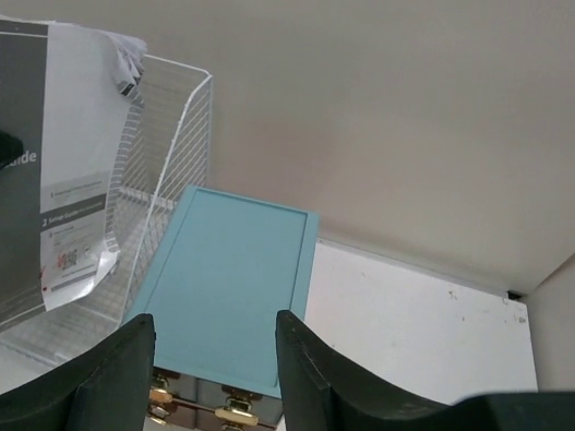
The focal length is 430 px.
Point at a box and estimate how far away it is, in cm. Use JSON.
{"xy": [231, 264], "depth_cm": 44.7}
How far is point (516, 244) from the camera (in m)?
0.59
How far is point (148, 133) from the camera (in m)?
0.63
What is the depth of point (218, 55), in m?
0.53
